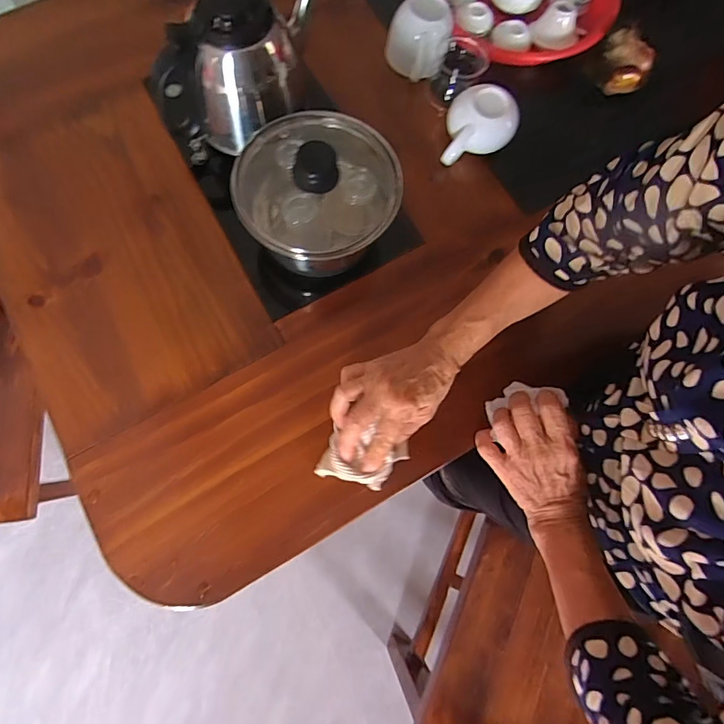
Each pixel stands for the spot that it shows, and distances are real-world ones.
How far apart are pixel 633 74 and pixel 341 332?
0.500m

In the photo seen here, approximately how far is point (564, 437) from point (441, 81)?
1.437 feet

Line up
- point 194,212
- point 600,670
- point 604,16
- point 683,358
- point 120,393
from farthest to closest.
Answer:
point 604,16, point 194,212, point 120,393, point 600,670, point 683,358

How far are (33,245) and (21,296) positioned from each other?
0.206 feet

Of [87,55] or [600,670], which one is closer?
[600,670]

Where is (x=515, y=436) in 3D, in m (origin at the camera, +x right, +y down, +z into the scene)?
(0.141, 0.068, 0.428)

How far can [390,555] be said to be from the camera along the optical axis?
3.720 ft

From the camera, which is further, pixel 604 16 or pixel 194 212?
pixel 604 16

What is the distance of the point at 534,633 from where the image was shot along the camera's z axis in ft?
2.457

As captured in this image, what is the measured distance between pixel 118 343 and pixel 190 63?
0.290 m

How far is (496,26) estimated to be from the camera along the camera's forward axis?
55.9 cm

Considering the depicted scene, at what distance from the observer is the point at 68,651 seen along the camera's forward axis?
1.033m

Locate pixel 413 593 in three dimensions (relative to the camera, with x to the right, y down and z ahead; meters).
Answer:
(0.118, 0.555, 1.117)

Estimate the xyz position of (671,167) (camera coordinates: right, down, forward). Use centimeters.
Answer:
(20.2, -13.0, 29.8)

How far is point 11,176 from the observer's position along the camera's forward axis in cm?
47.5

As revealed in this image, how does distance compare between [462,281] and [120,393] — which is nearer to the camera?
[120,393]

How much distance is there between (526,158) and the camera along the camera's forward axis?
675mm

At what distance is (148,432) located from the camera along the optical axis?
43.8 centimetres

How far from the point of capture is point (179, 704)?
3.412 ft

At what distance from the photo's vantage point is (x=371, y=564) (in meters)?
1.123

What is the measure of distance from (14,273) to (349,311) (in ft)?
1.229

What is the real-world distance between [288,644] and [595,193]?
1142 mm

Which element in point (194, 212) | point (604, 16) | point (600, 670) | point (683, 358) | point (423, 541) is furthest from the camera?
point (423, 541)
